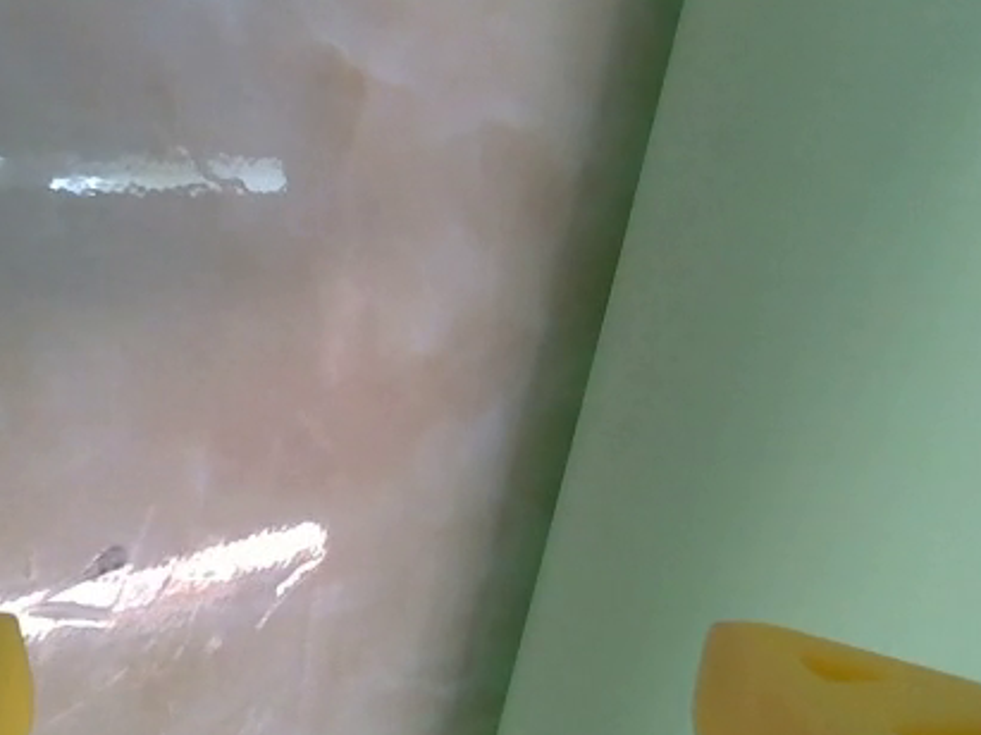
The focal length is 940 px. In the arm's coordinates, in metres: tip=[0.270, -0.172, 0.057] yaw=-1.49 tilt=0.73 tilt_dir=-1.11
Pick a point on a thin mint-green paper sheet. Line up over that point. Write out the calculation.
Thin mint-green paper sheet: at (858, 425)
Spot straight below the gripper: (151, 517)
Offset right in the image ≈ 0.078 m
Offset up in the image ≈ 0.012 m
Image right, in the arm's axes = (cos(yaw), sin(yaw)) = (cos(-1.49), sin(-1.49)) = (0.081, -0.997)
Image up, in the arm's axes = (-sin(yaw), cos(yaw)) = (0.997, 0.081)
Move = offset right × image right + offset up × image up = 0.078 × (0.081, -0.997) + 0.012 × (0.997, 0.081) = (0.018, -0.077) m
New position = tip + move = (0.270, -0.172) + (0.018, -0.077) = (0.288, -0.249) m
Distance to move = √(0.018² + (-0.077)²) = 0.079 m
Already lined up (within 0.02 m)? 0.079 ≥ 0.02, so no
